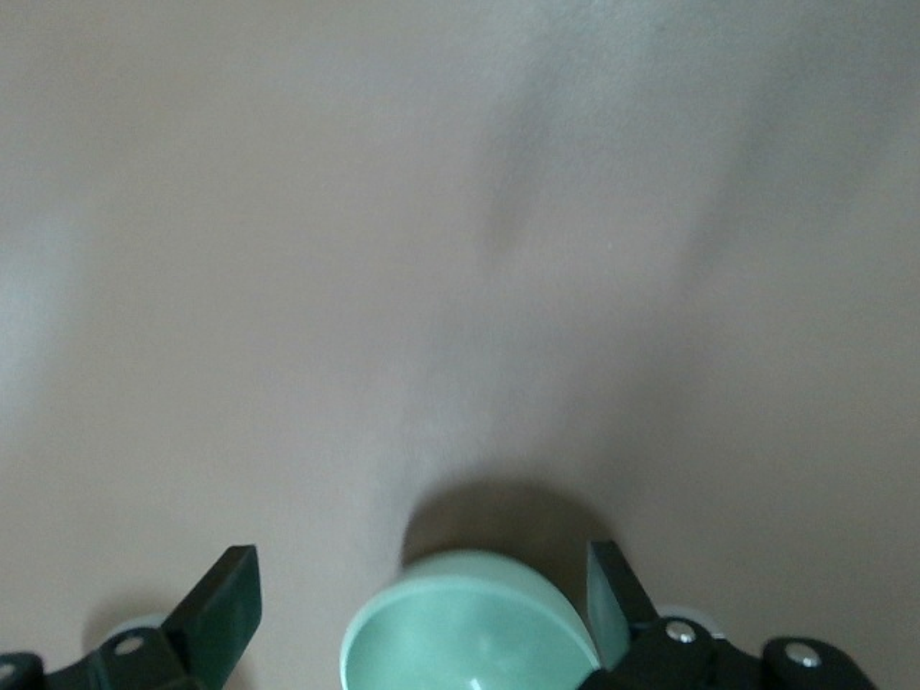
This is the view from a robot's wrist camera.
Question: In the direction the gripper is pointing, how far off is the green bowl near x=467, y=618? Answer in cm. Roughly is fine. Reply in plain English.
Answer: Counting only the direction the gripper points, the green bowl near x=467, y=618 is ahead of the jaw tips by 13 centimetres.

Question: Quick one: in the hand's frame, is the green bowl near x=467, y=618 up or down from the tool line, and how far? Answer in cm. Roughly is fine. Reply in plain English.
Answer: In the eye-in-hand camera, the up/down gap between the gripper's aim and the green bowl near x=467, y=618 is 11 centimetres down.

Question: Identify whether the green bowl near x=467, y=618 is left or right of the gripper in the image. Reply in plain English.
Answer: Horizontally, the green bowl near x=467, y=618 is offset from the gripper to the right.

